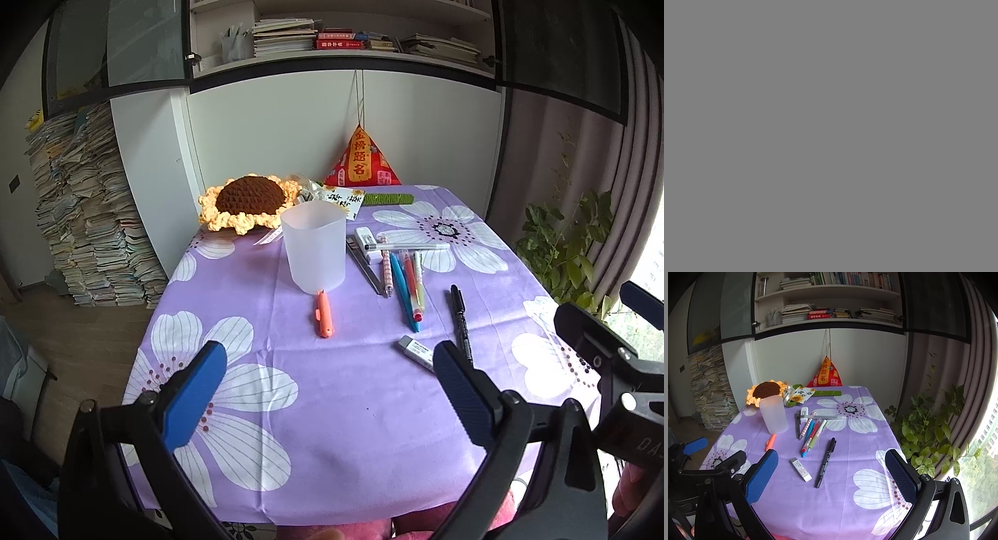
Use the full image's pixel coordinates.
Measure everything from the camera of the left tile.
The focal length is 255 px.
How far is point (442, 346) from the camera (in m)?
0.10
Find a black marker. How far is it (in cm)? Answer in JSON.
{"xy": [460, 322], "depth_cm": 26.1}
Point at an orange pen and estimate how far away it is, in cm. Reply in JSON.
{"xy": [323, 314], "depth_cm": 27.9}
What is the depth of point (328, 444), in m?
0.18
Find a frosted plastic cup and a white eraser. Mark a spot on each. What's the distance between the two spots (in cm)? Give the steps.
Frosted plastic cup: pixel (315, 248), depth ≈ 27.9 cm
White eraser: pixel (416, 352), depth ≈ 23.5 cm
Gap across the image ≈ 14.7 cm
Depth gap = 27.9 − 23.5 = 4.4 cm
Straight-line distance = √(gap across the image² + depth gap²) = √(14.7² + 4.4²) = 15.3 cm
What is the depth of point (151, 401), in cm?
6.0
